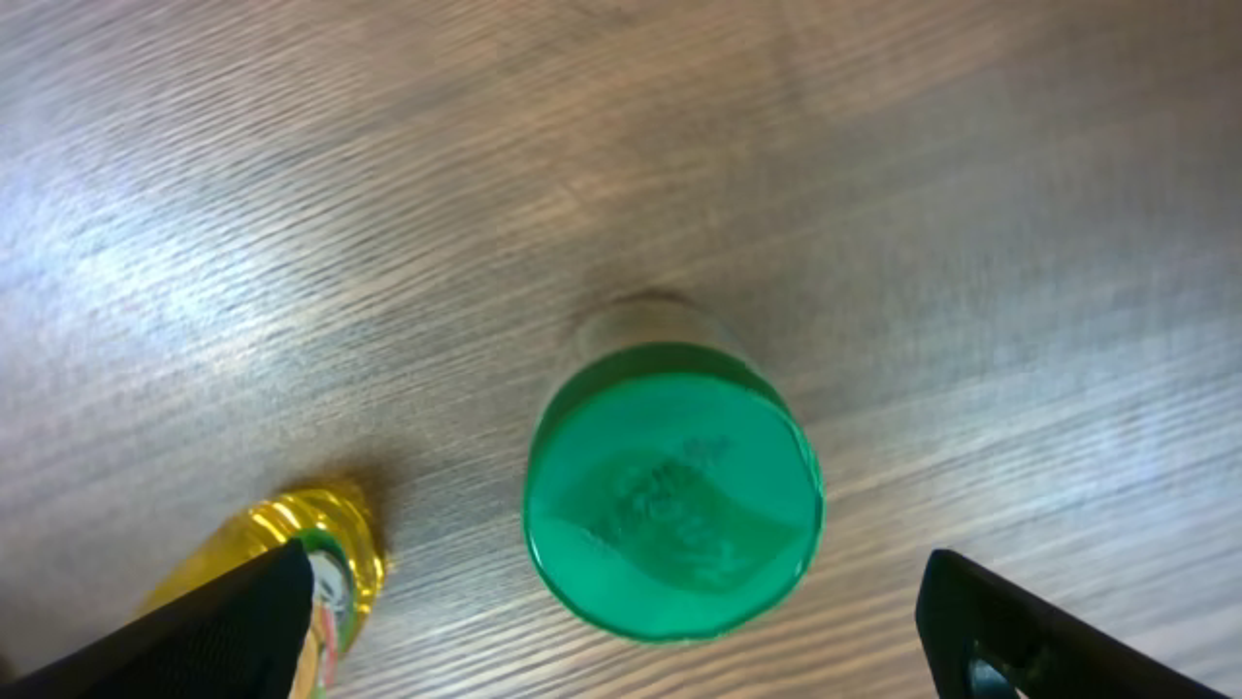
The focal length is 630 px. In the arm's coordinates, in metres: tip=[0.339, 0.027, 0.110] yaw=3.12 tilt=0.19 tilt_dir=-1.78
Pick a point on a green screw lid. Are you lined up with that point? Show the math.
Green screw lid: pixel (674, 517)
Where the gripper would land: (608, 469)
Offset right in the image: about 0.014 m
Offset up in the image: about -0.012 m
Image right, in the arm's axes = (cos(yaw), sin(yaw)) = (cos(3.12), sin(3.12)) = (-1.000, 0.022)
Image up, in the arm's axes = (-sin(yaw), cos(yaw)) = (-0.022, -1.000)
Move = offset right * image right + offset up * image up = 0.014 * (-1.000, 0.022) + (-0.012) * (-0.022, -1.000) = (-0.014, 0.012) m
Goal = tip + move = (0.339, 0.027) + (-0.014, 0.012) = (0.325, 0.039) m
Length of the move = sqrt((-0.014)^2 + 0.012^2) = 0.018 m
Lined up (within 0.02 m)? 0.018 < 0.02, so yes
